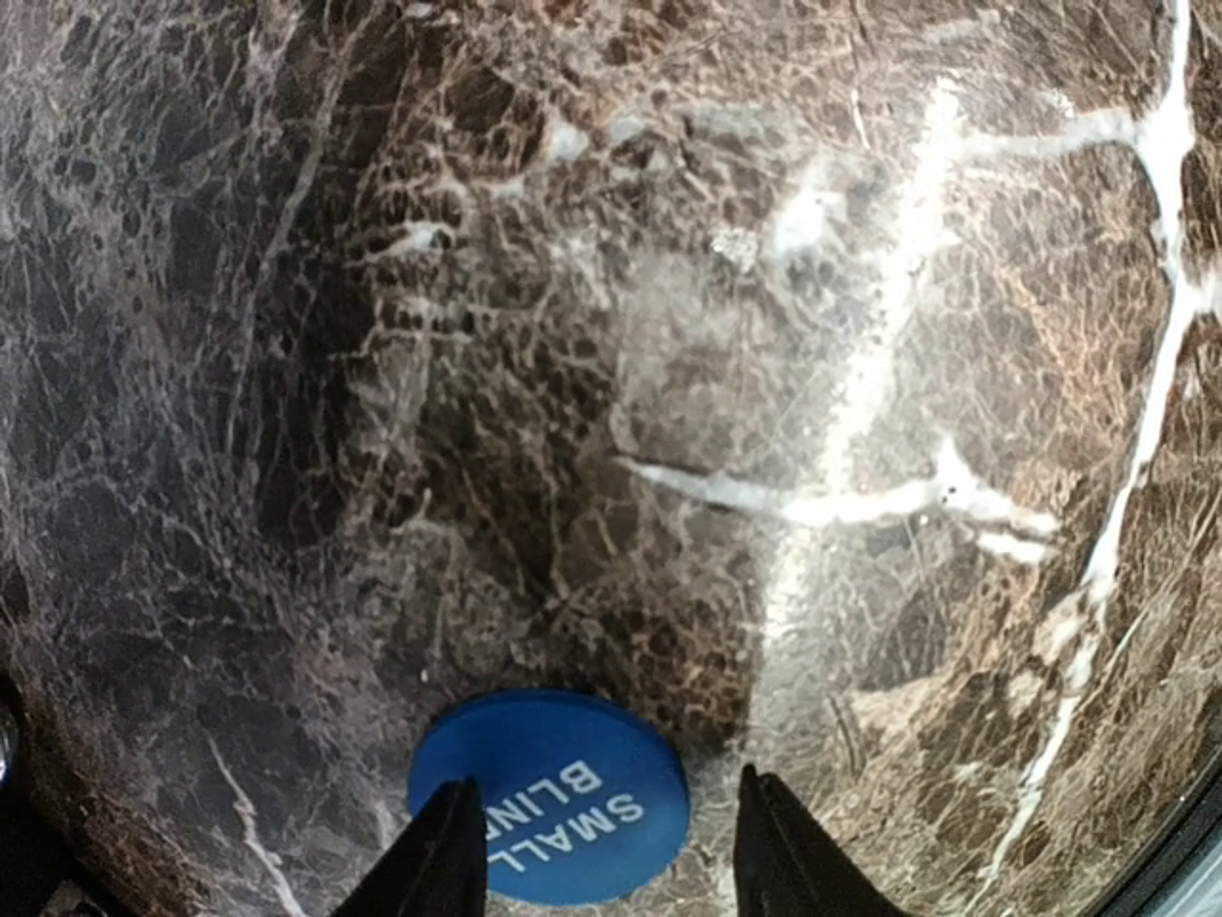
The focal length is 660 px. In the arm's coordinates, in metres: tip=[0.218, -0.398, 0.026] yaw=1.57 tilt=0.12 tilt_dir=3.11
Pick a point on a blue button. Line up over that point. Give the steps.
Blue button: pixel (583, 788)
Going straight down, the gripper lands at: (610, 785)
Offset right in the image ≈ -0.004 m
Offset up in the image ≈ 0.000 m
Image right, in the arm's axes = (cos(yaw), sin(yaw)) = (cos(1.57), sin(1.57)) = (0.001, 1.000)
Image up, in the arm's axes = (-sin(yaw), cos(yaw)) = (-1.000, 0.001)
Move = offset right × image right + offset up × image up = -0.004 × (0.001, 1.000) + 0.000 × (-1.000, 0.001) = (0.000, -0.004) m
Goal = tip + move = (0.218, -0.398) + (0.000, -0.004) = (0.218, -0.402) m
Length of the move = √(0.000² + (-0.004)²) = 0.004 m
Lined up to begin with (within 0.02 m)? 0.004 < 0.02, so yes
